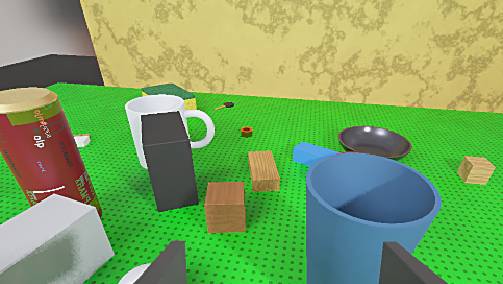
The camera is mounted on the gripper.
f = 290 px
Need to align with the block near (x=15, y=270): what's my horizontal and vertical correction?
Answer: left by 0.170m / down by 0.038m
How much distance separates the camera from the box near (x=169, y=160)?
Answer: 0.290m
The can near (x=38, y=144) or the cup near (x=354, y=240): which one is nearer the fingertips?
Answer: the cup
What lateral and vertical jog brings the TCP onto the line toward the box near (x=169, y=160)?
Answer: left by 0.102m / up by 0.018m
